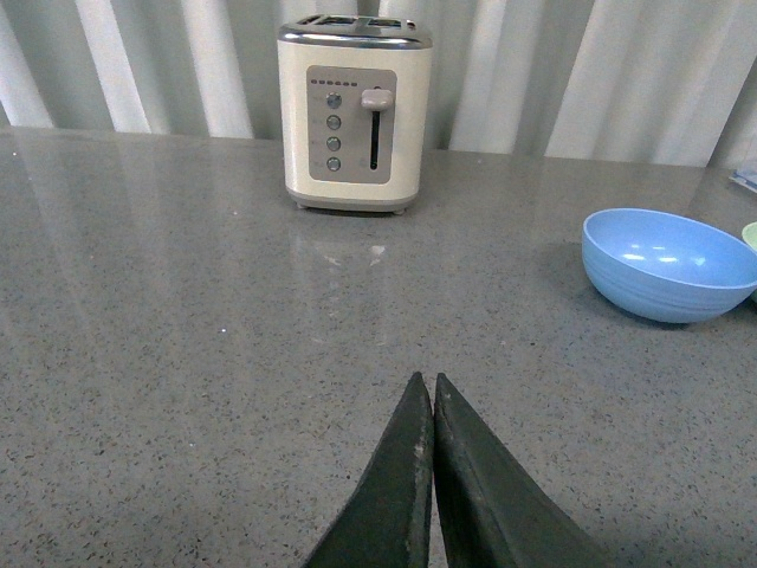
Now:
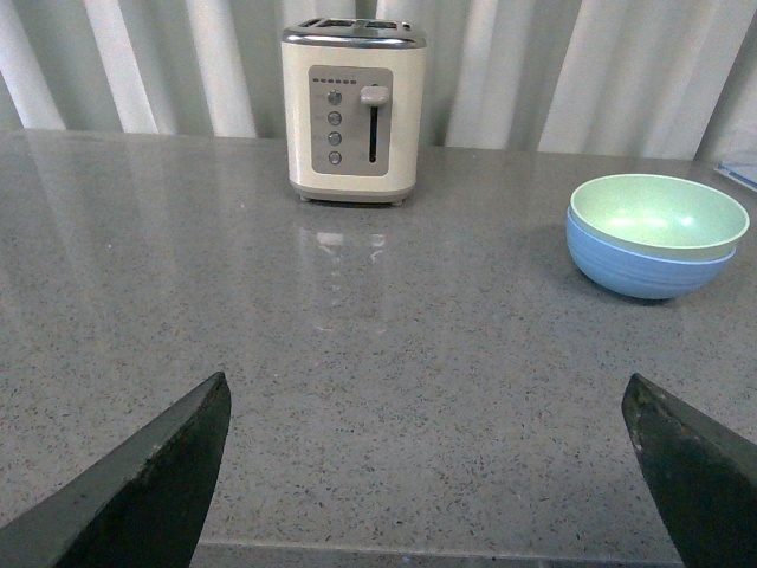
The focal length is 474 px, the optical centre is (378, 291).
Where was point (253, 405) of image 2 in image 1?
[239, 445]
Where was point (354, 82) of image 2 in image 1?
[354, 84]
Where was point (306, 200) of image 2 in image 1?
[303, 208]
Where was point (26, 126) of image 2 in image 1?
[13, 123]
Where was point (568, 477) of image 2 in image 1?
[589, 537]
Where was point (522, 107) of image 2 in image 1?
[529, 109]
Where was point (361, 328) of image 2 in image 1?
[359, 354]
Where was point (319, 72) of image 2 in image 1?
[318, 73]
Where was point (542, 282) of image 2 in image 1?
[553, 302]
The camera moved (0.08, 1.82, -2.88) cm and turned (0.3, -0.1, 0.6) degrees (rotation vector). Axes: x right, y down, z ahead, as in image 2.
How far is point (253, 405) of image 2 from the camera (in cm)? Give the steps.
Same point in image 1: (239, 445)
Lens distortion: small
With the camera's turn undone = (239, 445) rotated by (-0.3, 0.1, -0.6) degrees = (241, 449)
Disparity in y = 449 - 405 = 44 px
Pixels from centre = 449 - 291 = 158 px
Depth = (focal length × move down - pixels from centre × move ahead) / disparity = (474 × 1.82 - 158 × (-2.88)) / 44 = (862.68 - (-455.04)) / 44 = 1317.72 / 44 = 29.9 cm
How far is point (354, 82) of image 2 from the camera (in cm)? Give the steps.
Same point in image 1: (354, 84)
Lens distortion: small
With the camera's turn undone = (354, 84) rotated by (-0.3, 0.1, -0.6) degrees = (353, 87)
Disparity in y = 87 - 82 = 5 px, too small to triangulate
Estimated depth ≈ 46.8 cm
